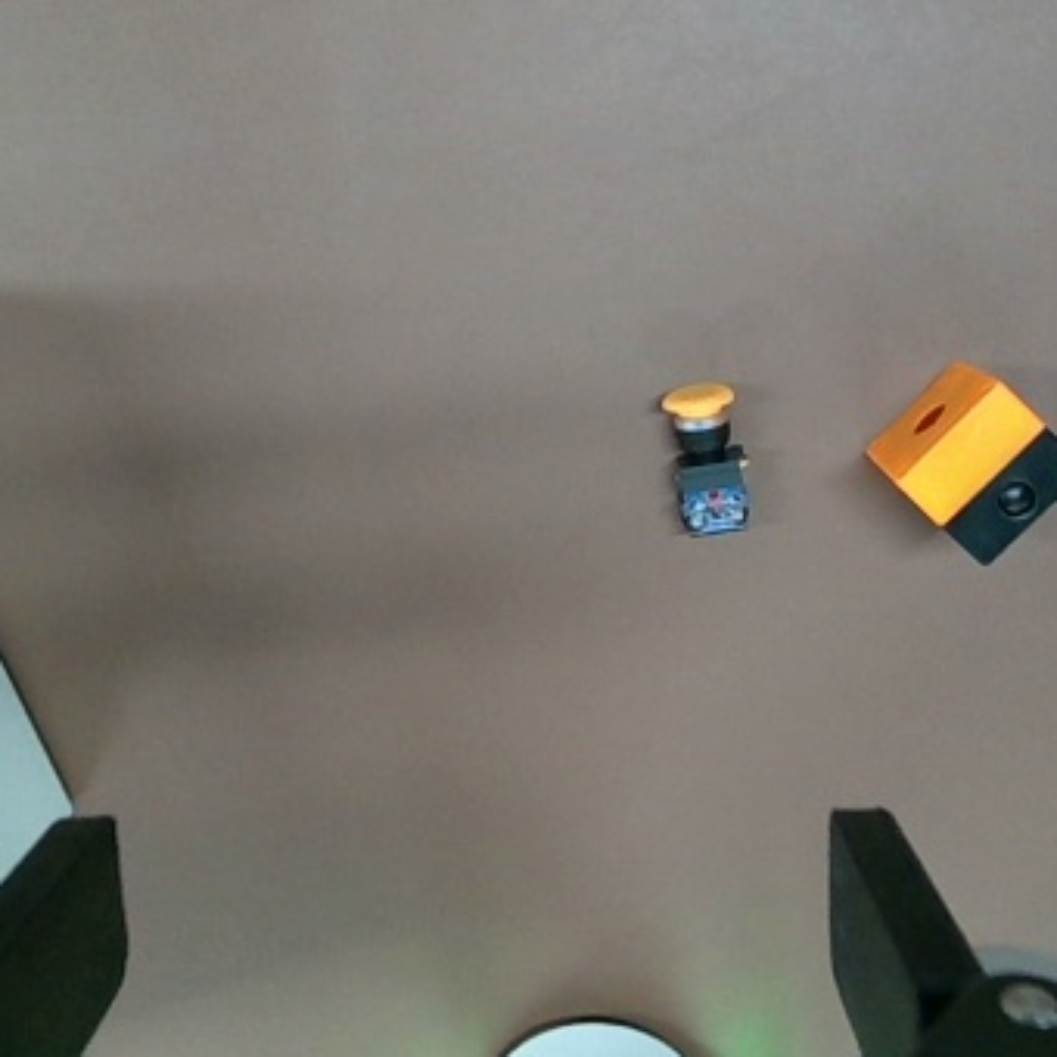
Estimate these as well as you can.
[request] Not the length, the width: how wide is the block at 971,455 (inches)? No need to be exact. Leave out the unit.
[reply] 3
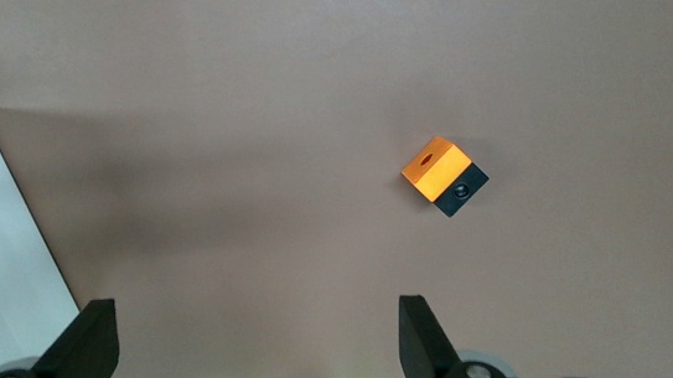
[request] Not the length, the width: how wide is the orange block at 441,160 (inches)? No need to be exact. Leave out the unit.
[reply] 3
